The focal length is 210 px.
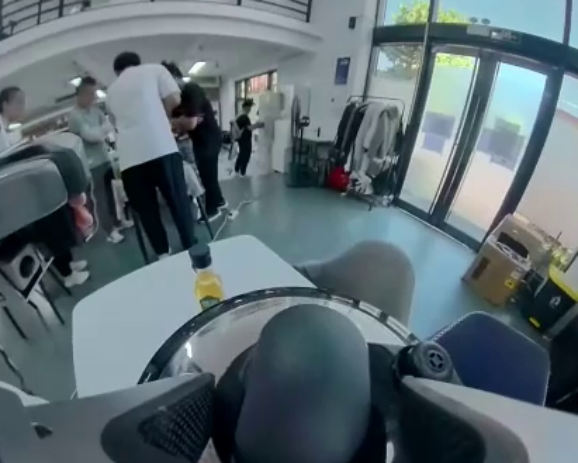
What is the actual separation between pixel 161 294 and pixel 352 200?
3386mm

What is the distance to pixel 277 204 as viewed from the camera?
126.53 inches

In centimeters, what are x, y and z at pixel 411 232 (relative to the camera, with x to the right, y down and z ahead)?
(166.7, -3.0, 268.2)

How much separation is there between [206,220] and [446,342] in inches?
83.20

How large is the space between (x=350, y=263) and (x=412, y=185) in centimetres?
300.1

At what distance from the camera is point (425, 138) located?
276.5 centimetres

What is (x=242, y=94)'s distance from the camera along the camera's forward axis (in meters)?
5.94

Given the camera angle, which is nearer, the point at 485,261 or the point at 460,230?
the point at 485,261

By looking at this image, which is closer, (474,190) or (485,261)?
(485,261)

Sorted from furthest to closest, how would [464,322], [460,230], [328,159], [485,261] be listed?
[328,159]
[460,230]
[485,261]
[464,322]

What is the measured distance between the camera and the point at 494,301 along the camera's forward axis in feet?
5.06

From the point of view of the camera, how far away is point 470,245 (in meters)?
2.44

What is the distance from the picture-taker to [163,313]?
1.546 ft

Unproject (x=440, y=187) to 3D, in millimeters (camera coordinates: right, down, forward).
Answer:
(2166, -717, 2711)

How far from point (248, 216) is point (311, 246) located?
3.458 ft

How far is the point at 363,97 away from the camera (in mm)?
3350

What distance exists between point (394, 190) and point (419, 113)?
126.1cm

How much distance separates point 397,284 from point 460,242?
2.82 m

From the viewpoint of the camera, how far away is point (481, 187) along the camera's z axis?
2223 mm

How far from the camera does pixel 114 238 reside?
6.995ft

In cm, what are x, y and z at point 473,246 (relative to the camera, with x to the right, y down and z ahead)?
(257.5, 10.5, 240.9)

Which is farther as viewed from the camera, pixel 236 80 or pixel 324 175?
pixel 236 80

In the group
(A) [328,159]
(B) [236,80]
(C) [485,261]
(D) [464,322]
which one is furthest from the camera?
(B) [236,80]
